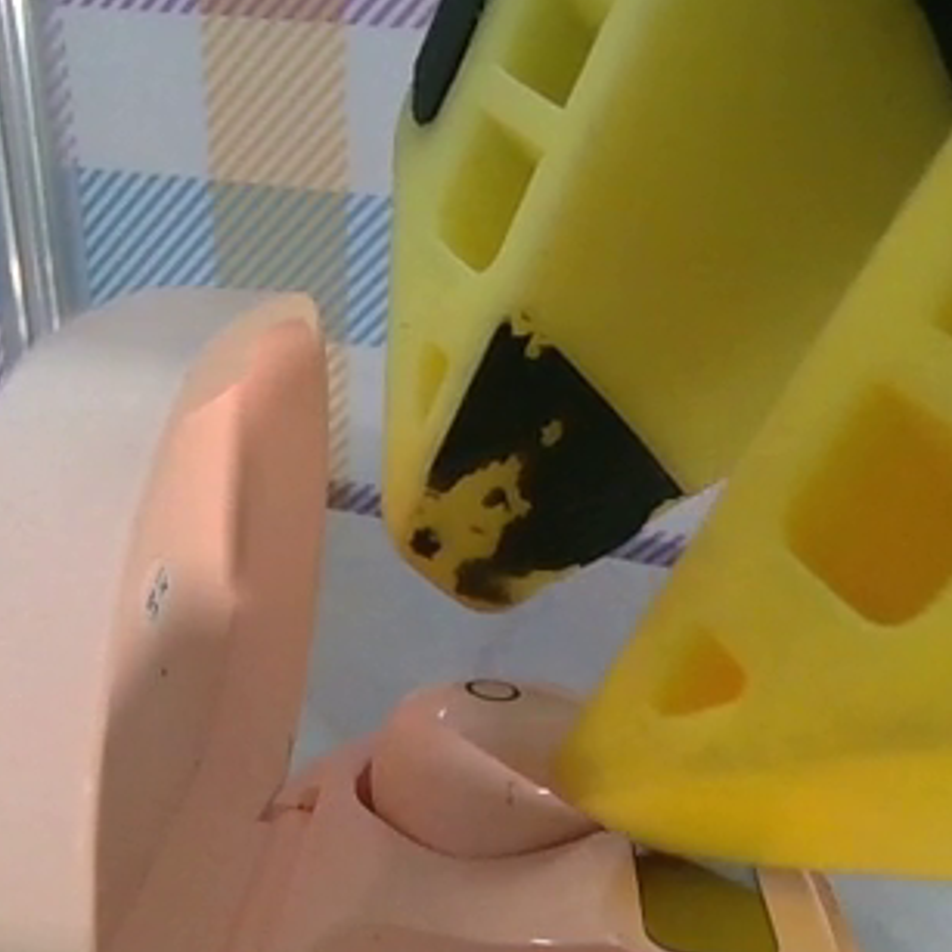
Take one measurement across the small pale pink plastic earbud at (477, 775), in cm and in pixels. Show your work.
Physical size ≈ 1.3 cm
Endpoints: (464, 684), (489, 856)
Apparent size = sqrt((489 - 464)^2 + (856 - 684)^2) = 174 px
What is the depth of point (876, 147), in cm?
9.2
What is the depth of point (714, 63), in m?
0.08
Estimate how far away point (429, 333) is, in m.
0.09
